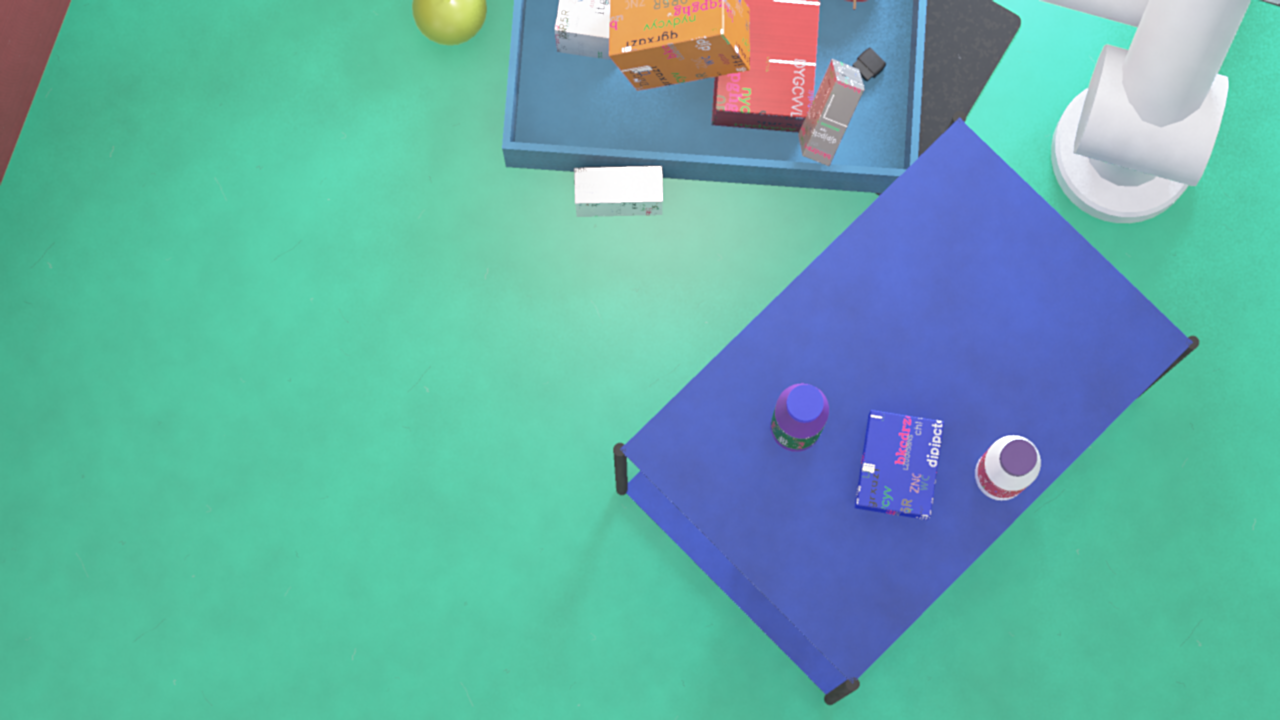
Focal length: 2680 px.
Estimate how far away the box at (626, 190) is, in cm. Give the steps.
True size ≈ 8.3 cm
Endpoints: (575, 192), (661, 190)
Size in the image = sqrt((661 - 575)^2 + (192 - 190)^2) = 86 px
Depth = focal length * true size / size in the image = 2680 * 8.3 / 86 = 258.7 cm
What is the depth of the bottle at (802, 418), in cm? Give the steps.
True size ≈ 4.3 cm
Endpoints: (774, 409), (823, 425)
Size in the image = sqrt((823 - 774)^2 + (425 - 409)^2) = 52 px
Depth = focal length * true size / size in the image = 2680 * 4.3 / 52 = 221.6 cm
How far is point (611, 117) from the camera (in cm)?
265.9
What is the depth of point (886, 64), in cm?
265.7
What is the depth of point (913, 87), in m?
2.601
